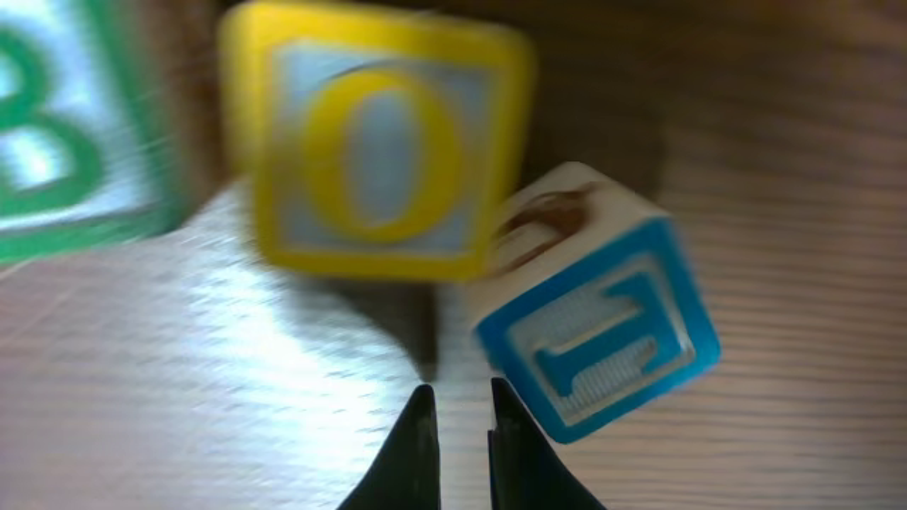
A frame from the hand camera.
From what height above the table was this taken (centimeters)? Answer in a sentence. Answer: The lens's height over the table is 8.2 centimetres.
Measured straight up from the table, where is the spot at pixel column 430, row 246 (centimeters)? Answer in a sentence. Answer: Relative to the table, the height of the spot at pixel column 430, row 246 is 2.8 centimetres.
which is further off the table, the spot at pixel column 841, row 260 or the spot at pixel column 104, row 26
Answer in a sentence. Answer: The one that's higher is the spot at pixel column 104, row 26.
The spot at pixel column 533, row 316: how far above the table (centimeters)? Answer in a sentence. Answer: The spot at pixel column 533, row 316 is 2.5 centimetres above the table.
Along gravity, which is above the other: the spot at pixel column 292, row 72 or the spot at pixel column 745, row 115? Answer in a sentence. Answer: Of the spot at pixel column 292, row 72 and the spot at pixel column 745, row 115, the spot at pixel column 292, row 72 is higher.
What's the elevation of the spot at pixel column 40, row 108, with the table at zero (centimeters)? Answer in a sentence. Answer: The spot at pixel column 40, row 108 is 3.0 centimetres above the table.
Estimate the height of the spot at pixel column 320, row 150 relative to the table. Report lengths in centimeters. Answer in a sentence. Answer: Measured up from the table, the spot at pixel column 320, row 150 is at 2.9 centimetres.
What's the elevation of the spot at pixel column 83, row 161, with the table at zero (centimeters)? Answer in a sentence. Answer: The spot at pixel column 83, row 161 is 3.0 centimetres above the table.
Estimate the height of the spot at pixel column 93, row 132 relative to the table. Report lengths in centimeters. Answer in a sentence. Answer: Relative to the table, the height of the spot at pixel column 93, row 132 is 3.0 centimetres.
